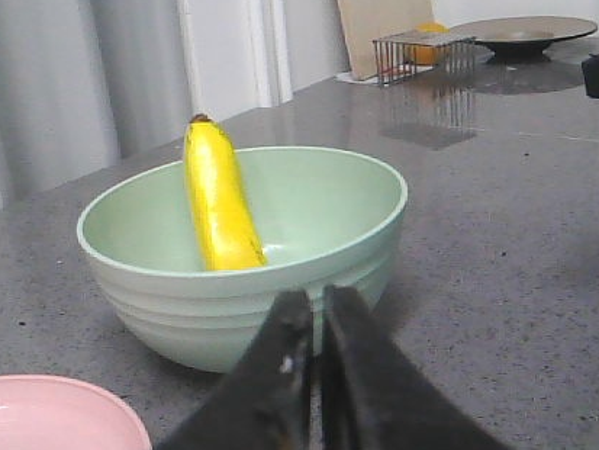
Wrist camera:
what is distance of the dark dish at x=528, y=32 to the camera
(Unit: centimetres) 120.1 centimetres
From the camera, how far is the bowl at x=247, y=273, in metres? 0.344 metres
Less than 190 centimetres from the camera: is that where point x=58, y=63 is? yes
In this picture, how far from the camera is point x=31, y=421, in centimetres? 39.3 centimetres
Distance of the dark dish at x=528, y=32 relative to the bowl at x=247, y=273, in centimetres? 101.6 centimetres
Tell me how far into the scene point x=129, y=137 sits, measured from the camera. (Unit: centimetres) 86.9 centimetres
